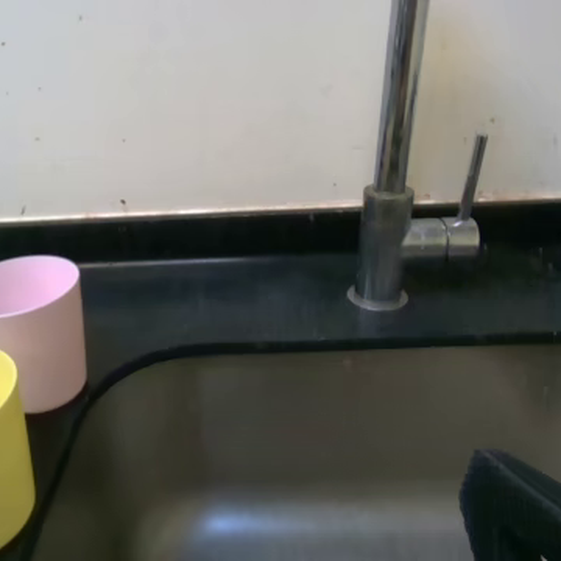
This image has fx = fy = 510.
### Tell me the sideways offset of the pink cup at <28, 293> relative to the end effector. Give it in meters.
0.129 meters left

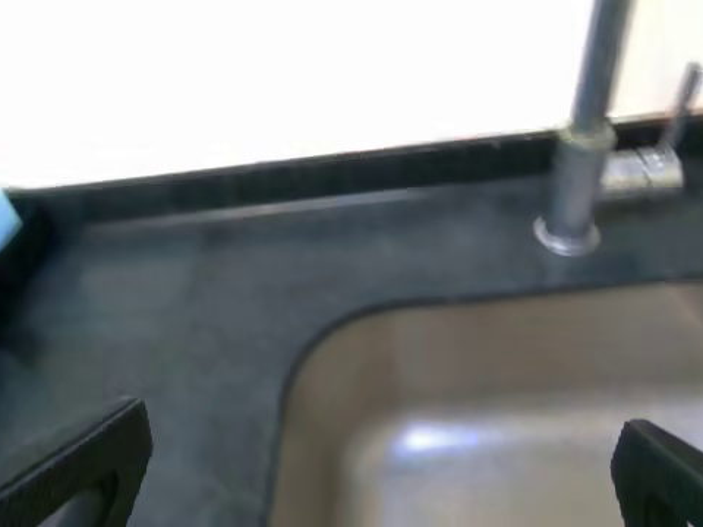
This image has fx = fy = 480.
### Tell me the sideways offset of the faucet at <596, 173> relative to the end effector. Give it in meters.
0.144 meters right

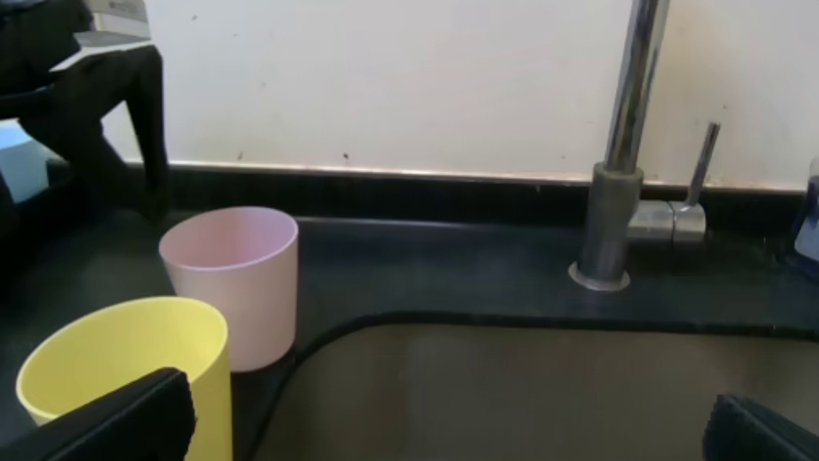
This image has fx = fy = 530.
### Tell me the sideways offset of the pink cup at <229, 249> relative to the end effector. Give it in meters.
0.142 meters left

